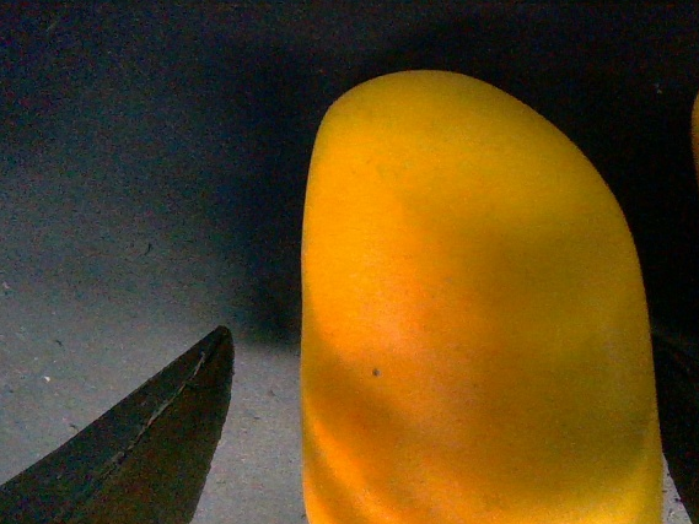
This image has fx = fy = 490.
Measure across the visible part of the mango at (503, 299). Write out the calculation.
Physical size ≈ 5.6 cm
Opposite edges: (302, 299), (645, 299)
Size in pixels = 645 − 302 = 343 px
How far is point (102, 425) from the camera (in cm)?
7.0
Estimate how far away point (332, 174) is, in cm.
7.8
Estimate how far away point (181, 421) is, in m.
0.078
